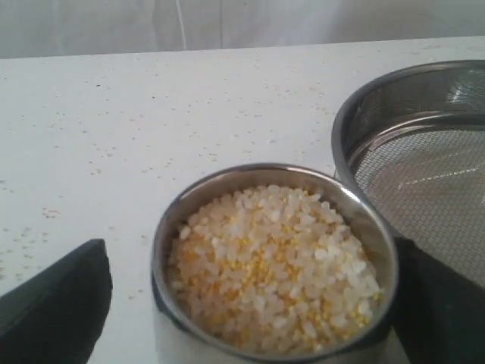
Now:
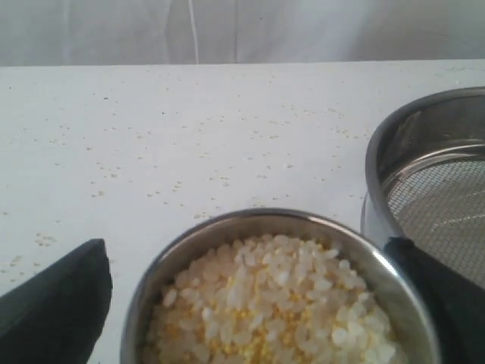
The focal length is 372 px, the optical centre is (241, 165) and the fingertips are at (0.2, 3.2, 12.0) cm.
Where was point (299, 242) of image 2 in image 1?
[289, 189]
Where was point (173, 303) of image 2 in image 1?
[188, 236]
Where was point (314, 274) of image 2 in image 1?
[301, 213]
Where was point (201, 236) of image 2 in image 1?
[208, 186]
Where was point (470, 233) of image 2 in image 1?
[431, 192]
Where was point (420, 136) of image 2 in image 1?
[387, 108]
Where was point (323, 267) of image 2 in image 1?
[308, 207]
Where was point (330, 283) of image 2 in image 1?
[313, 218]
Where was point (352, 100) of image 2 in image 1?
[331, 79]
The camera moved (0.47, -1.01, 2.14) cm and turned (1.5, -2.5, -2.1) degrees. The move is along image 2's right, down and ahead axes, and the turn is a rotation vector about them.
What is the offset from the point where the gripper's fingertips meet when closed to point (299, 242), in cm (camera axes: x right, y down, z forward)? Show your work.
Same point in image 1: (289, 189)
Lens distortion: small
With the camera's turn undone = (289, 189) rotated by (-1.5, 2.5, 2.1) degrees = (305, 201)
Shift in y = 201 - 242 = -41 px
Pixels from centre = 201 - 165 = 36 px
Depth = (focal length · move down - pixels from centre · move ahead) / shift = (372 · (-1.01) - 36 · 2.14) / (-41) = (-375.72 - 77.04) / (-41) = -452.76 / (-41) = 11.0 cm
Right of the camera = (x - centre x) · depth / focal length = (299 - 241) · 11.0 / 372 = 1.7 cm
Down from the camera = (y - centre y) · depth / focal length = (242 - 165) · 11.0 / 372 = 2.3 cm
From the fingertips = (right, down, depth) - fingertips = (1.7, 2.3, 11.0) - (0.2, 3.2, 12.0) = (1.5, -0.9, -1.0) cm
Is that point where the fingertips would close? maybe
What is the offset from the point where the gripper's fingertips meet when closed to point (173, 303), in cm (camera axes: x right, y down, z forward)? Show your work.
Same point in image 1: (188, 236)
Lens distortion: small
With the camera's turn undone = (188, 236) rotated by (-1.5, 2.5, 2.1) degrees = (201, 244)
Shift in y = 244 - 303 = -59 px
Pixels from centre = 244 - 165 = 79 px
Depth = (focal length · move down - pixels from centre · move ahead) / shift = (372 · (-1.01) - 79 · 2.14) / (-59) = (-375.72 - 169.06) / (-59) = -544.78 / (-59) = 9.2 cm
Right of the camera = (x - centre x) · depth / focal length = (173 - 241) · 9.2 / 372 = -1.7 cm
Down from the camera = (y - centre y) · depth / focal length = (303 - 165) · 9.2 / 372 = 3.4 cm
From the fingertips = (right, down, depth) - fingertips = (-1.7, 3.4, 9.2) - (0.2, 3.2, 12.0) = (-1.9, 0.2, -2.8) cm
Is that point where the fingertips would close? maybe
